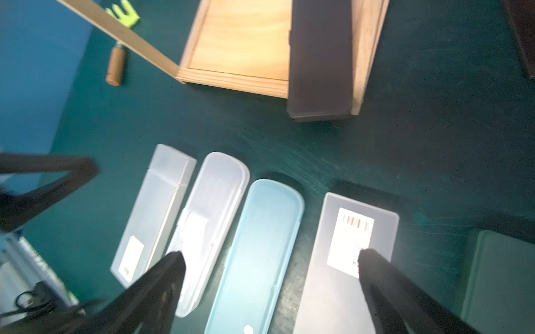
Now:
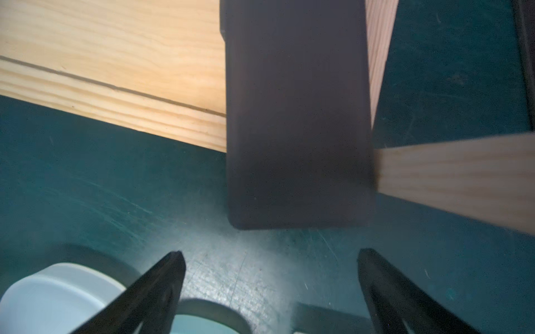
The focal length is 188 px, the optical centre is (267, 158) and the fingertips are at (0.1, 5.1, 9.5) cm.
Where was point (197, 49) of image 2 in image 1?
[280, 54]
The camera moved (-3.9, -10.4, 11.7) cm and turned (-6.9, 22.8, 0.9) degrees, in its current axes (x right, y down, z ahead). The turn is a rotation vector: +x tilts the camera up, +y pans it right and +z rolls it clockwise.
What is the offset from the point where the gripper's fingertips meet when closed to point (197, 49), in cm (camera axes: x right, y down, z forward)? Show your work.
Match in image 1: (280, 54)
Lens distortion: small, but non-square pixels can throw off triangulation
Depth ≈ 11.9 cm
Right of the camera ≈ -4.4 cm
Down from the camera ≈ -6.4 cm
Offset = (right, down, depth) - fingertips = (-4.4, -6.4, 11.9) - (0.1, 5.1, 9.5) = (-4.5, -11.5, 2.4) cm
Would the fingertips close on that exact spot? no
